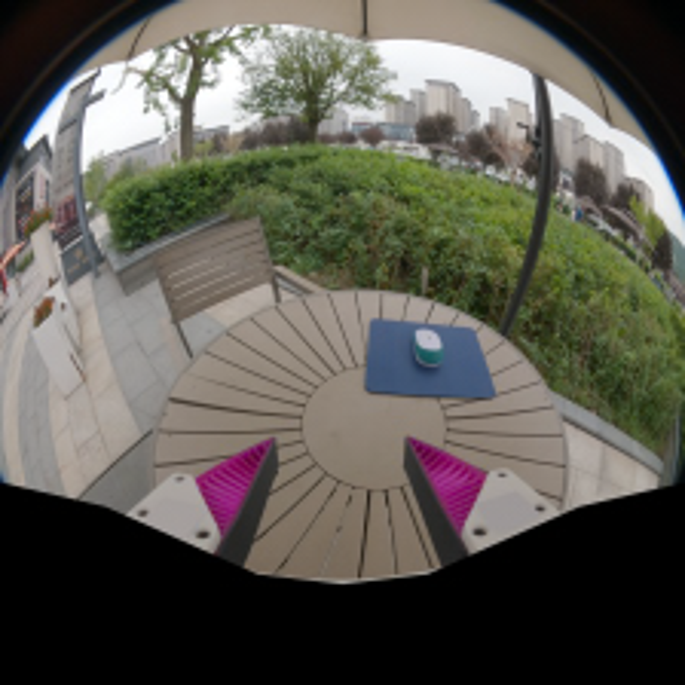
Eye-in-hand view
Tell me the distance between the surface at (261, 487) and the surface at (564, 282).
180.4 cm

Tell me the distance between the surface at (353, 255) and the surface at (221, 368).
172.6 cm

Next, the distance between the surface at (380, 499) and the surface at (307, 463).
11.9 cm

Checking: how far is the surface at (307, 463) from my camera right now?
36.1 cm

